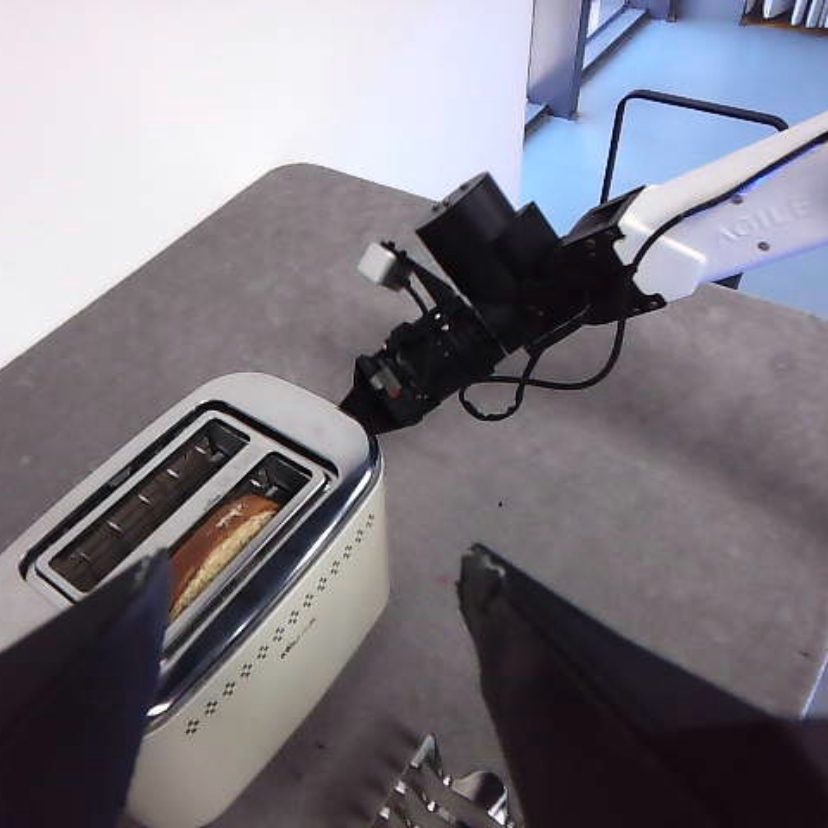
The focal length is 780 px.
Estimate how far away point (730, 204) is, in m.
0.441
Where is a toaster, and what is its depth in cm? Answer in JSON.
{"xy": [257, 646], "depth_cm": 43.1}
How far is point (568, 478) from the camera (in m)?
0.684
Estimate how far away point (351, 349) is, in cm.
82.8
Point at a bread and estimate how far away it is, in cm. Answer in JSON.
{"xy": [211, 547], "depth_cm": 45.3}
